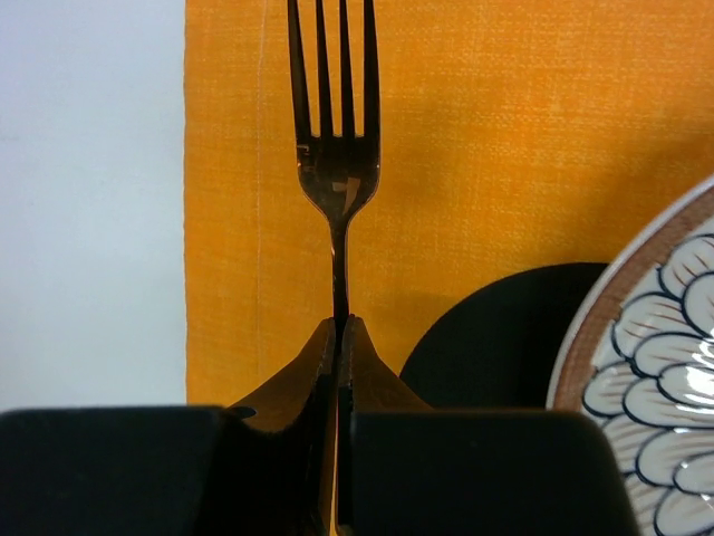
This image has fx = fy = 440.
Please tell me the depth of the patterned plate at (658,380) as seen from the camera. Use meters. about 0.154 meters
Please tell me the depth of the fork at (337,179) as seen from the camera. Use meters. about 0.127 meters
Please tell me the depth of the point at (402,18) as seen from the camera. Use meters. about 0.168 meters
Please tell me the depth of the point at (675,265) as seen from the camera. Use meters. about 0.137 meters
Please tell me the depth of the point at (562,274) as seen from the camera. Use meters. about 0.163 meters
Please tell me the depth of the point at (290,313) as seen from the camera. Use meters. about 0.210 meters
